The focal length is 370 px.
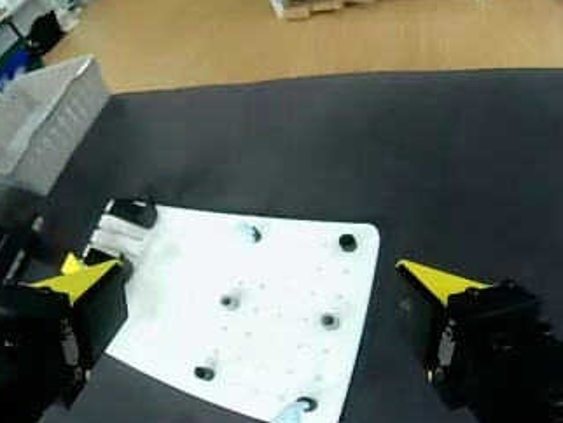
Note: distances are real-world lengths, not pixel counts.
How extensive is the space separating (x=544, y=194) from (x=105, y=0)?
4640mm

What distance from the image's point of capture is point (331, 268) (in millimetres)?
274

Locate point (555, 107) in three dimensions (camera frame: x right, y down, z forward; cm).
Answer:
(25.4, -8.1, 26.4)

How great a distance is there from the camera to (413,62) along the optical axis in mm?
1370

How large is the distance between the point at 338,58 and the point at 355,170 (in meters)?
1.393

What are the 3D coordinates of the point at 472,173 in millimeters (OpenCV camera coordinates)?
(155, -25, 271)

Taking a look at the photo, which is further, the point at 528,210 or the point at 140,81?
the point at 140,81

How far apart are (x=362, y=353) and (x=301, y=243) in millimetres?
100

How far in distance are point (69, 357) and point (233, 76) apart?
1.817 metres

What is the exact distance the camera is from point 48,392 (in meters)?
0.061

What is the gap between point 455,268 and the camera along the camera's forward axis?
242 mm

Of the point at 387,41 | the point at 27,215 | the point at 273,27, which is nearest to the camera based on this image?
the point at 27,215

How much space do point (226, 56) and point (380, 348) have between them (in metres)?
1.897

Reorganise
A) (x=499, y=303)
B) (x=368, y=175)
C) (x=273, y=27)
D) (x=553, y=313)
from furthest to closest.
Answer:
1. (x=273, y=27)
2. (x=368, y=175)
3. (x=553, y=313)
4. (x=499, y=303)

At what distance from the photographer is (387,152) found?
1.025ft

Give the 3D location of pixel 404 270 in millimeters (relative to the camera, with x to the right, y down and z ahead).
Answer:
(36, 18, 104)

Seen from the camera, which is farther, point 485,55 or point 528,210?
point 485,55

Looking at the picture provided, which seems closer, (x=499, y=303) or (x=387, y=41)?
(x=499, y=303)

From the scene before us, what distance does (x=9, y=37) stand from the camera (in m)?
2.856

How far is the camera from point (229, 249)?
315 mm

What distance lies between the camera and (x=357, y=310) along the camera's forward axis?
252 mm

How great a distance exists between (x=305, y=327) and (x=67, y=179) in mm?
413

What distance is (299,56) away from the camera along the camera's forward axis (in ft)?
5.388
